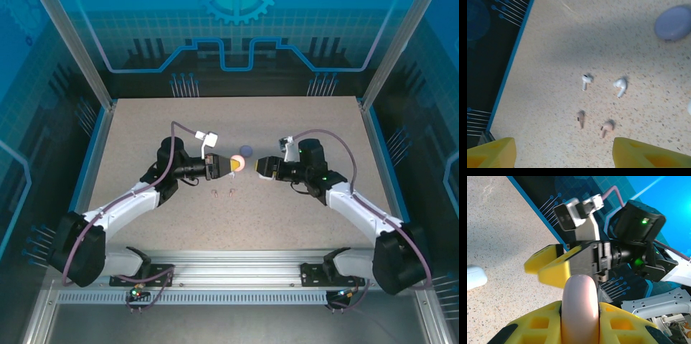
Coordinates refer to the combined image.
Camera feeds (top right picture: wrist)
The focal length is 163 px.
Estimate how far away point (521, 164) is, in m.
0.438
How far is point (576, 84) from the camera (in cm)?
36.6
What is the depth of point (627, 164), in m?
0.073
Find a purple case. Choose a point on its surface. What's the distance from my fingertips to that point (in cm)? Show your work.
Where the fingertips would meet: pixel (563, 145), depth ~ 9.3 cm
Purple case: pixel (675, 23), depth ~ 22.3 cm
Ahead = object depth - fingertip depth = 22.3 - 9.3 = 13.0 cm
Right of the fingertips ~ 15.6 cm
Down from the fingertips ~ -12.0 cm
Straight-line distance = sqrt(ahead**2 + right**2 + down**2) = sqrt(13.0**2 + 15.6**2 + (-12.0)**2) = 23.6 cm
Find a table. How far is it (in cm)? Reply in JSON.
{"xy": [594, 33], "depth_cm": 36.7}
